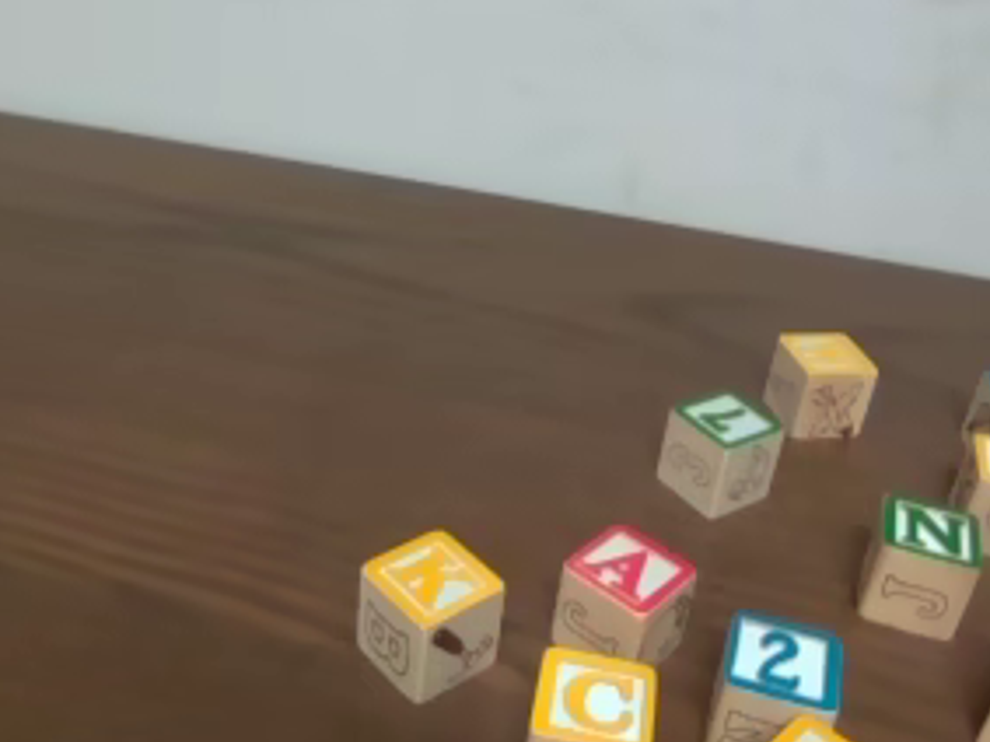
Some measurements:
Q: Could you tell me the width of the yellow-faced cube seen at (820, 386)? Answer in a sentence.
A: The yellow-faced cube seen at (820, 386) has a width of 41 millimetres.
